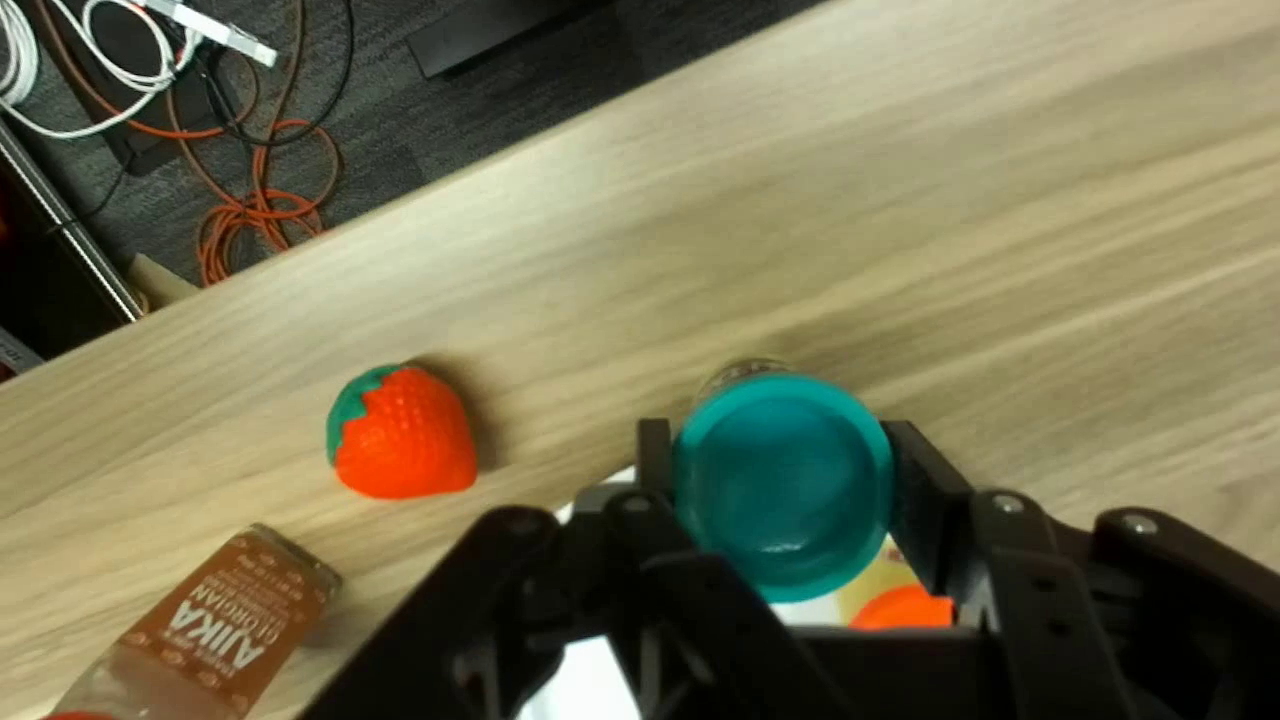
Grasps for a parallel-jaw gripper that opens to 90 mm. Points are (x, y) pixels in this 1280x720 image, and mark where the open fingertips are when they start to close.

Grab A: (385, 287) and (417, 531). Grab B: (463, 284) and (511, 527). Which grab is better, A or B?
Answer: A

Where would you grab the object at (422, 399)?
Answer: [[339, 347], [505, 488]]

